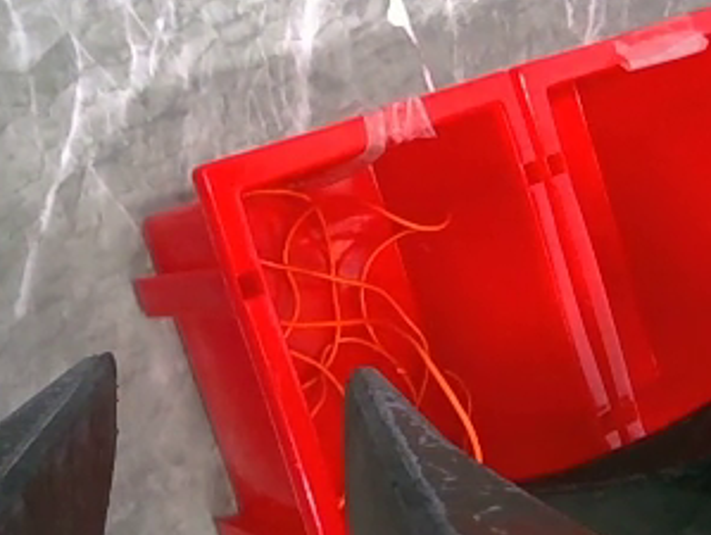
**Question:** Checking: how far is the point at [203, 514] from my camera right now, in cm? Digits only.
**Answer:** 32.4

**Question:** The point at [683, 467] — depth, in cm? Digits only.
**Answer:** 25.9

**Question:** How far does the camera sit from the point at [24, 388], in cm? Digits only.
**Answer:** 29.3

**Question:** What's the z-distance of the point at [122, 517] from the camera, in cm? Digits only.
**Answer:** 30.8

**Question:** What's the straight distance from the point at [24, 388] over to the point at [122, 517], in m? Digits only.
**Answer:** 0.055

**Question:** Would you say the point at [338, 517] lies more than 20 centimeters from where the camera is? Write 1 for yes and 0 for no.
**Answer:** 1

